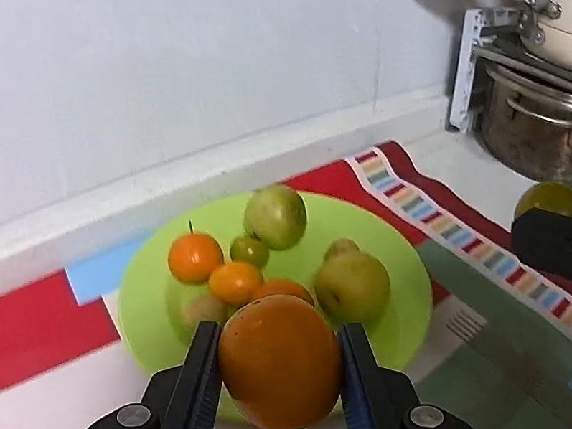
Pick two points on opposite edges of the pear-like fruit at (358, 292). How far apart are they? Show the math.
Actual span ≈ 5.1 cm
Endpoints: (317, 270), (387, 307)
Span in the image = √((387 - 317)² + (307 - 270)²) = 79 px
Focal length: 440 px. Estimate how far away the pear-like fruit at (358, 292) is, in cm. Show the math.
Distance = focal length × actual span / span in the image = 440 × 5.1 / 79 = 28.4 cm
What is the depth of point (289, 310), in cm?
10.7
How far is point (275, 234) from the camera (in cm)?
33.3
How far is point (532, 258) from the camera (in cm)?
12.2
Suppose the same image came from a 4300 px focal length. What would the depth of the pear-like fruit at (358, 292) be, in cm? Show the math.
Distance = focal length × actual span / span in the image = 4300 × 5.1 / 79 = 277.6 cm
